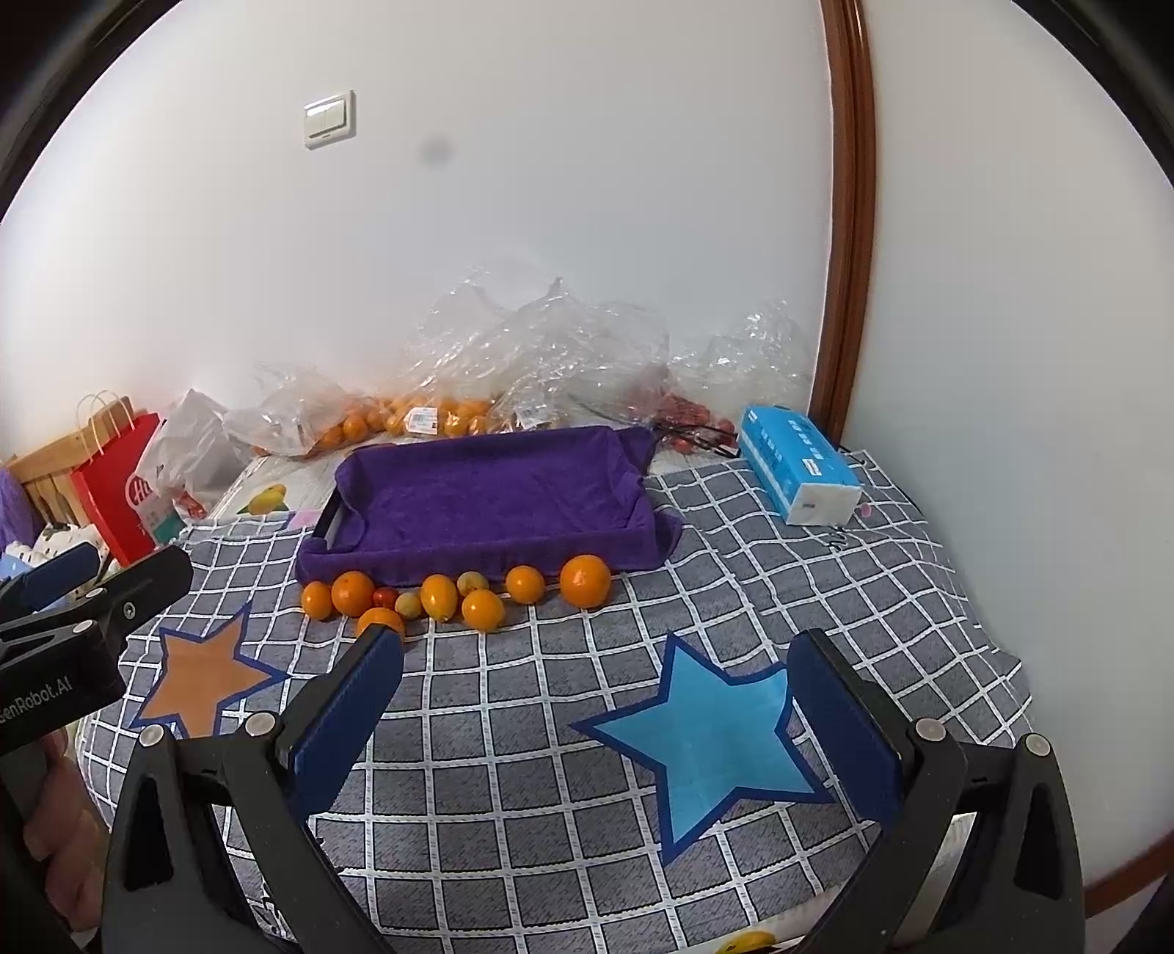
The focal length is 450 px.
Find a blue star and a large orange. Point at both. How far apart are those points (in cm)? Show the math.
Blue star: at (711, 733), depth ≈ 26.4 cm
Large orange: at (585, 581), depth ≈ 34.9 cm
Gap in the image plane ≈ 12.4 cm
Depth gap = 34.9 − 26.4 = 8.5 cm
Distance = √(gap in the image plane² + depth gap²) = √(12.4² + 8.5²) = 15.0 cm
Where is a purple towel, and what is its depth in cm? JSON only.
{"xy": [491, 505], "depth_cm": 47.4}
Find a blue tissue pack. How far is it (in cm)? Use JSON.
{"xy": [808, 481], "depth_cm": 40.3}
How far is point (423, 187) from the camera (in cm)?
49.9
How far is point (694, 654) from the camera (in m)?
0.320
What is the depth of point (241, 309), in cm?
54.5
